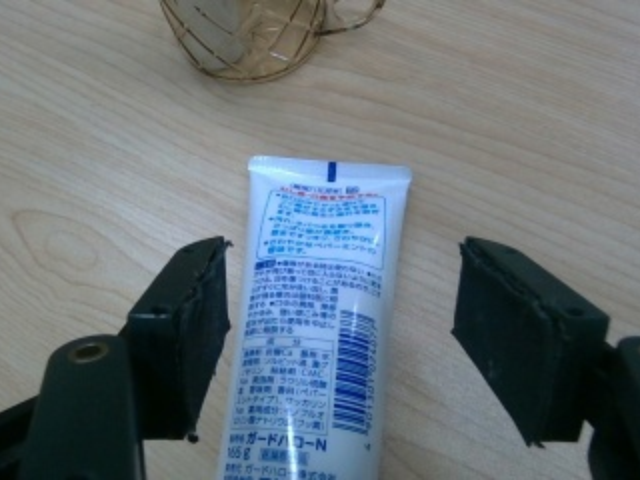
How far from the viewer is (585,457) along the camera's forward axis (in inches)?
4.94

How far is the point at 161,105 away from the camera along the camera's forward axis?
0.193 meters

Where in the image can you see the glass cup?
[247, 39]

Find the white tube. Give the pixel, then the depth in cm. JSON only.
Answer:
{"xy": [317, 309], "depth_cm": 12.4}

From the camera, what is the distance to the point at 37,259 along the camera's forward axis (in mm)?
163

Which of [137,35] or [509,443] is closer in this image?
[509,443]

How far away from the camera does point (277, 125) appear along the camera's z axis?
0.186 m

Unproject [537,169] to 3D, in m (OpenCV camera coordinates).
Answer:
(0.085, -0.028, 0.173)

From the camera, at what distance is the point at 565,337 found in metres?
0.067

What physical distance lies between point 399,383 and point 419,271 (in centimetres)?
4.0

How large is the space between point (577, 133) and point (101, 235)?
7.67 inches

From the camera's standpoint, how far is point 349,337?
0.122 metres

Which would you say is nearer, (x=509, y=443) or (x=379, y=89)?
(x=509, y=443)

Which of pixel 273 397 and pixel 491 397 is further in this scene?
pixel 491 397

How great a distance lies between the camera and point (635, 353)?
0.065 meters

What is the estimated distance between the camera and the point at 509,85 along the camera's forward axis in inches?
7.53

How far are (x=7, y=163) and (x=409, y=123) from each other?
173mm

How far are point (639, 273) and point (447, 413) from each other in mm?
85

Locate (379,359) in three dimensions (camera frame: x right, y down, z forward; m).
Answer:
(0.017, 0.034, 0.126)
